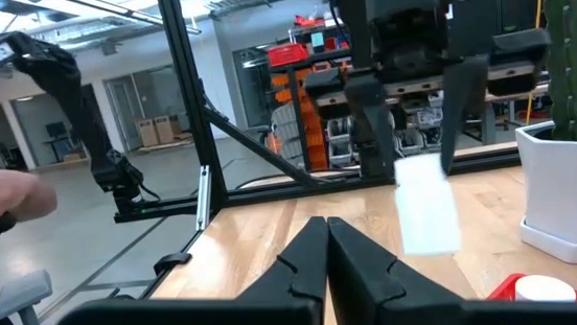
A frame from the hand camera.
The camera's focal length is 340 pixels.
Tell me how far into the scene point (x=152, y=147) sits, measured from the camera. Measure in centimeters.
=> 511.5
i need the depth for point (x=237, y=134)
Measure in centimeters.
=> 73.5
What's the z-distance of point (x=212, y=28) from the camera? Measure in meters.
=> 4.834
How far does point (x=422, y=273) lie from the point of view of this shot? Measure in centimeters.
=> 41.0
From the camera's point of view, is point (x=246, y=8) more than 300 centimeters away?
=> yes
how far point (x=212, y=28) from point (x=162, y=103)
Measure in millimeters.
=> 1291
